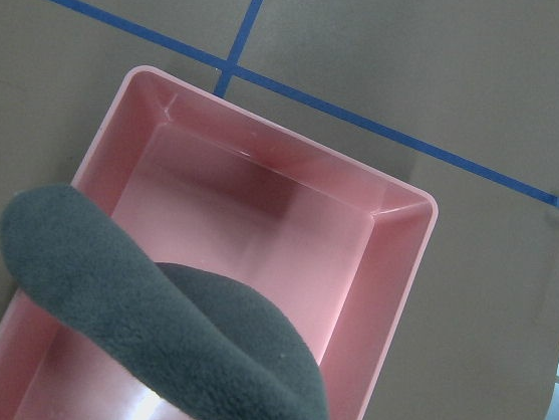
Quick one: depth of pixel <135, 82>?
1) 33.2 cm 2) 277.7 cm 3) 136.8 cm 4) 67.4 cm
1)
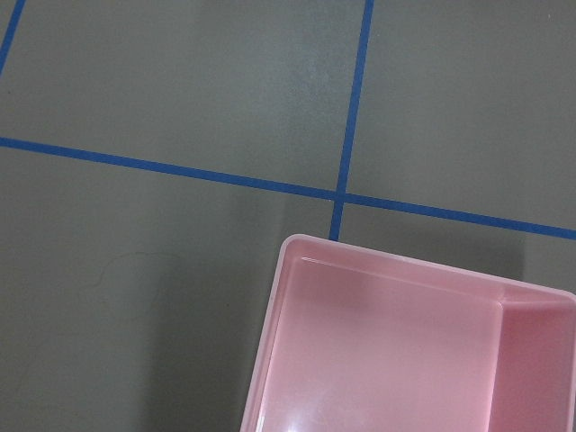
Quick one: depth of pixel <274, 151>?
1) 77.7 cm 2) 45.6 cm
2)
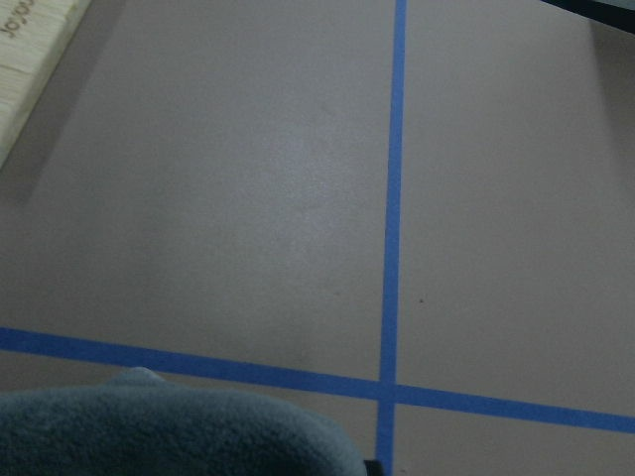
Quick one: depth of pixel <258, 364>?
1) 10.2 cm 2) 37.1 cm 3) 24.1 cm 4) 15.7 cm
3)
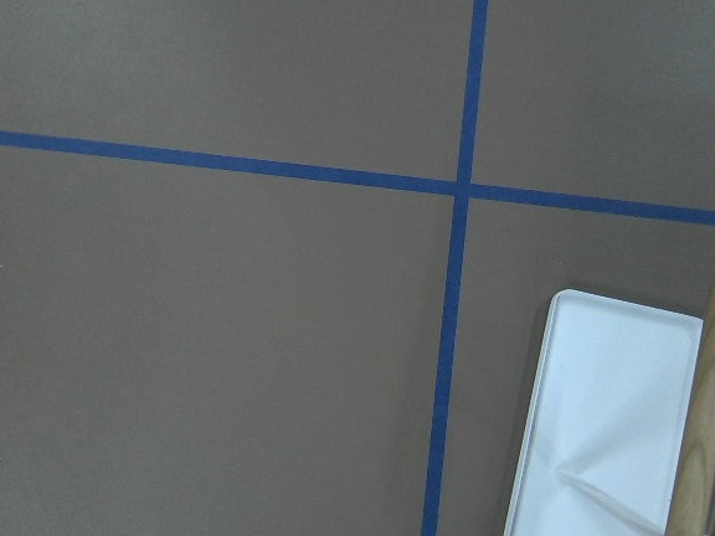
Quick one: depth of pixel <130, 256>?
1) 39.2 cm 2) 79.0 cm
1)
